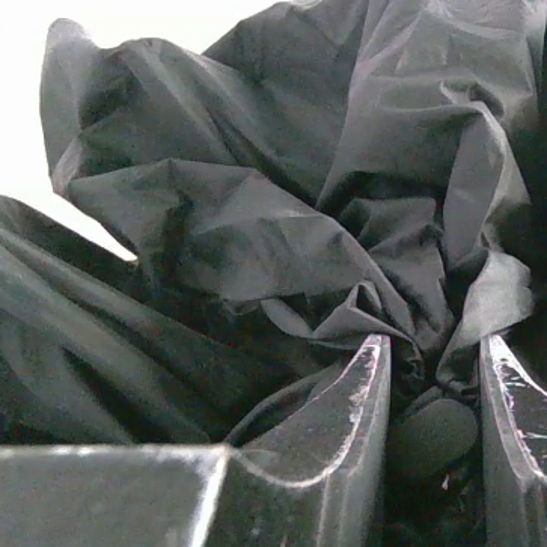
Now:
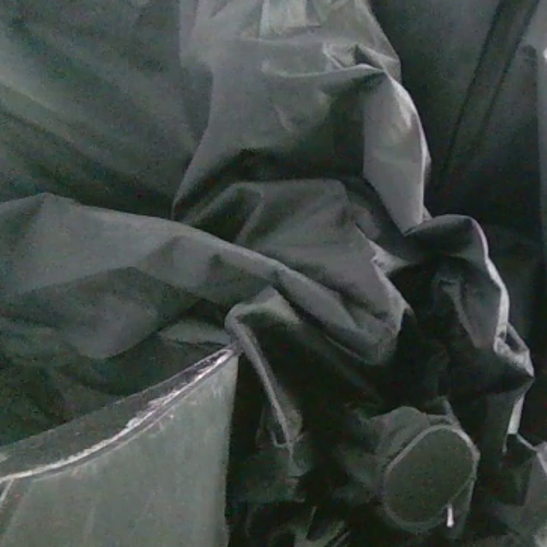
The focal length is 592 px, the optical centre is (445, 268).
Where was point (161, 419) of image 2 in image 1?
on the gripper
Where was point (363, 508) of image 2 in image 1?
on the gripper
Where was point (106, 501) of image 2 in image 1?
on the gripper
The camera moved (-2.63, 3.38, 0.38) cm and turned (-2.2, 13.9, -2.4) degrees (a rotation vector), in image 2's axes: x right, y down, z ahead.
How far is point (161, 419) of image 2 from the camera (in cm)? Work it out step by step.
In image 1: it moves with the camera, so can't triangulate
Depth ≈ 9.3 cm
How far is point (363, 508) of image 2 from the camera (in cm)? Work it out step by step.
In image 1: it moves with the camera, so can't triangulate
Depth ≈ 13.6 cm
